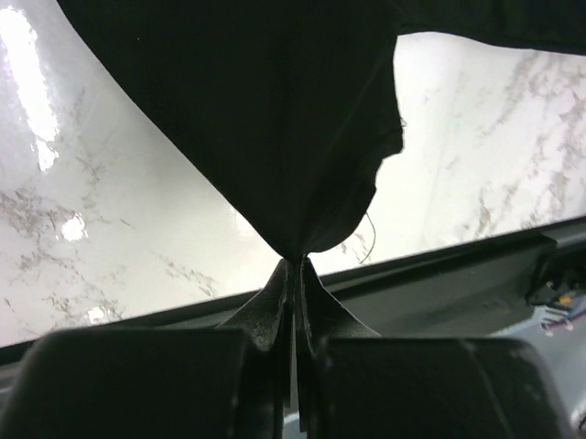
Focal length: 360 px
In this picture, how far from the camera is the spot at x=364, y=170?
22.0 centimeters
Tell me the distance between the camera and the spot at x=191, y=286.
22.5 centimeters
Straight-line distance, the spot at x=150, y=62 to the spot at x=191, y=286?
13.0 centimeters
